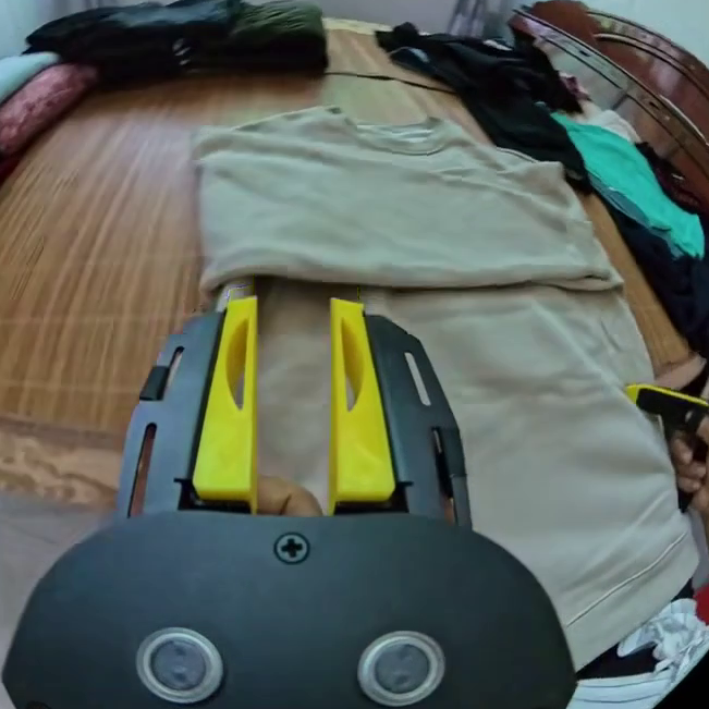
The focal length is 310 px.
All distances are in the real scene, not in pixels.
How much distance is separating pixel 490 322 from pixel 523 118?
58.07 inches

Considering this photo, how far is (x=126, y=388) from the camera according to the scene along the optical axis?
0.45 m

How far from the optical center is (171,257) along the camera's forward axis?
569 mm

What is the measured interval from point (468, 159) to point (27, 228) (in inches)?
57.05

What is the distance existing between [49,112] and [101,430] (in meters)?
1.50

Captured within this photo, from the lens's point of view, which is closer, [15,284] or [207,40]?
[15,284]

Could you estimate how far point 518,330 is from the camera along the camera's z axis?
623 mm

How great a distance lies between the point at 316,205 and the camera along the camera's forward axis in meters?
0.62

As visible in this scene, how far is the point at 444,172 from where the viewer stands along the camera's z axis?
0.81m

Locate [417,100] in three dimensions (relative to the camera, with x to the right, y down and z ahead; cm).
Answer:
(37.2, -119.6, 116.7)

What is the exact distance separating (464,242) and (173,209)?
73.1cm

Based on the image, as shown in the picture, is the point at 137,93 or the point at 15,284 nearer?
the point at 15,284

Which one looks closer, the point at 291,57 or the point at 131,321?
the point at 131,321

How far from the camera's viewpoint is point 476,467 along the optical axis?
1.783ft

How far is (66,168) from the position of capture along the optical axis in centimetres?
59.2

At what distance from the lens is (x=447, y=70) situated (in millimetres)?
1306

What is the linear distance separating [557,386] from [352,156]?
0.77 metres

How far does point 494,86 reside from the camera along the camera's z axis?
1.30 metres

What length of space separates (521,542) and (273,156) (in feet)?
3.42

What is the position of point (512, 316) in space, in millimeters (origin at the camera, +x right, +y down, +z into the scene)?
(344, -72, 625)

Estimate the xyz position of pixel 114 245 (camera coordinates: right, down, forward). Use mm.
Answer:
(-561, -248, 545)
